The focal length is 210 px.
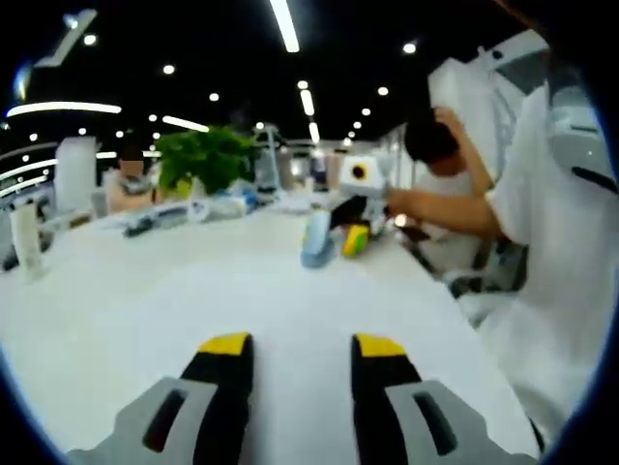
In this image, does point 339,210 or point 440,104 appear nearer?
point 339,210

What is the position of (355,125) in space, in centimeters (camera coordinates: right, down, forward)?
(139.3, -340.3, 527.5)

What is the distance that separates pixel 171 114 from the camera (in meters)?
3.490

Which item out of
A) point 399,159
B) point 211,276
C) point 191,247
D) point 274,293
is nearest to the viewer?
point 274,293

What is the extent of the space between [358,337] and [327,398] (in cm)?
4.1

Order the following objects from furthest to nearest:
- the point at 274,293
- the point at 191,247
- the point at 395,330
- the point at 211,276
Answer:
the point at 191,247
the point at 211,276
the point at 274,293
the point at 395,330

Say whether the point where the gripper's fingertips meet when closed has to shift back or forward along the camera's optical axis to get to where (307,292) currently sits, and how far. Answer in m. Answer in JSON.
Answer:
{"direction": "forward", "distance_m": 0.060}

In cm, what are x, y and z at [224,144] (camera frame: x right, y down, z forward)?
(-23.1, -26.8, 49.6)

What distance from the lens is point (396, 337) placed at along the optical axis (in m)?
0.123

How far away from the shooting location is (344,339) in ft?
0.411

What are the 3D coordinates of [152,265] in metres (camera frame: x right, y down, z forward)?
(-0.207, 0.032, 0.216)

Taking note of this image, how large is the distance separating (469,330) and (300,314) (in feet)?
0.457

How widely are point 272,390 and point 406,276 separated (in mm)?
183

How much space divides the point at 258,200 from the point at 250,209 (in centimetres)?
11.3

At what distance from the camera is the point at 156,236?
343 millimetres

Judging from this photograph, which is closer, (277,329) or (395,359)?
(395,359)

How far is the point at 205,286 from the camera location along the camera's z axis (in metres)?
0.185

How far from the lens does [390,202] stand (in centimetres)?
34.0

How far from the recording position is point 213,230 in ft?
1.287

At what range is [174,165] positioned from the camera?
442 millimetres

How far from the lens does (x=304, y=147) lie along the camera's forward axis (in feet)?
19.969

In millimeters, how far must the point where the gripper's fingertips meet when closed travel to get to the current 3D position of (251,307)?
55

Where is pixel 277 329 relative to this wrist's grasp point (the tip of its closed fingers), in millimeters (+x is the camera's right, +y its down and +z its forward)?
(-19, 11, 10)

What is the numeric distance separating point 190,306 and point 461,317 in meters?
0.233

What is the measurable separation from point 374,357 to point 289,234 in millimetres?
292

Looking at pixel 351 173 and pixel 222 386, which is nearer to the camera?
pixel 222 386

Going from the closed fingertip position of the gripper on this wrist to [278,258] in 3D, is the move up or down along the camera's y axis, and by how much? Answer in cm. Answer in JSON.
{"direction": "up", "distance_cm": 3.0}
